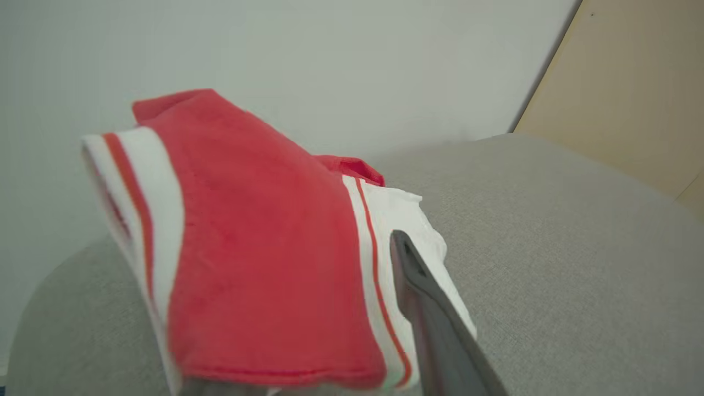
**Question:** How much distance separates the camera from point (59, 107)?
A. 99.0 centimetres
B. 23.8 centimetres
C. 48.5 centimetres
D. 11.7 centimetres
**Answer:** B

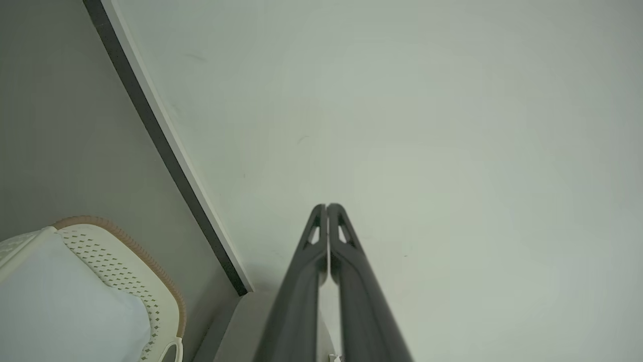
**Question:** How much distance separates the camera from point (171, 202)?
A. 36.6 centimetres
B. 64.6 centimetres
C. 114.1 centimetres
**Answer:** B

